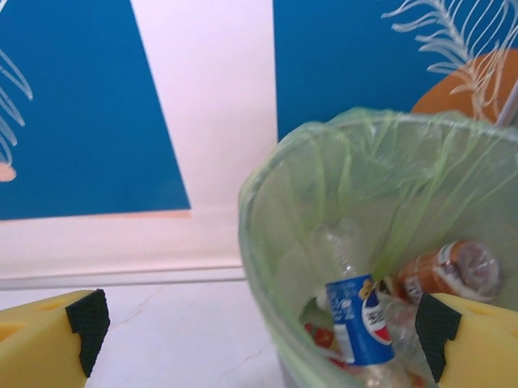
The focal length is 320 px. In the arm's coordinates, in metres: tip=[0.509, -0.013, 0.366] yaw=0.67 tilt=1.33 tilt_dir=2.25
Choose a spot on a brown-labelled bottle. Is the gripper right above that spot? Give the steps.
Brown-labelled bottle: pixel (441, 270)
Where the gripper would land: below the image
Offset right in the image ~ 0.169 m
Offset up in the image ~ 0.139 m
Image right, in the arm's axes = (cos(yaw), sin(yaw)) = (cos(0.67), sin(0.67)) = (0.784, 0.621)
Image up, in the arm's axes = (-sin(yaw), cos(yaw)) = (-0.621, 0.784)
Move = offset right * image right + offset up * image up = 0.169 * (0.784, 0.621) + 0.139 * (-0.621, 0.784) = (0.046, 0.214) m
New position = tip + move = (0.509, -0.013) + (0.046, 0.214) = (0.555, 0.201) m
Distance to move = sqrt(0.046**2 + 0.214**2) = 0.219 m
Lined up (within 0.02 m)? 0.219 >= 0.02, so no
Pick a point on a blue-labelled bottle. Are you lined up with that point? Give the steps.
Blue-labelled bottle: pixel (360, 319)
Where the gripper would land: below the image
Offset right in the image ~ 0.084 m
Offset up in the image ~ 0.101 m
Image right, in the arm's axes = (cos(yaw), sin(yaw)) = (cos(0.67), sin(0.67)) = (0.784, 0.621)
Image up, in the arm's axes = (-sin(yaw), cos(yaw)) = (-0.621, 0.784)
Move = offset right * image right + offset up * image up = 0.084 * (0.784, 0.621) + 0.101 * (-0.621, 0.784) = (0.003, 0.131) m
New position = tip + move = (0.509, -0.013) + (0.003, 0.131) = (0.512, 0.118) m
Distance to move = sqrt(0.003**2 + 0.131**2) = 0.131 m
Lined up (within 0.02 m)? 0.131 >= 0.02, so no
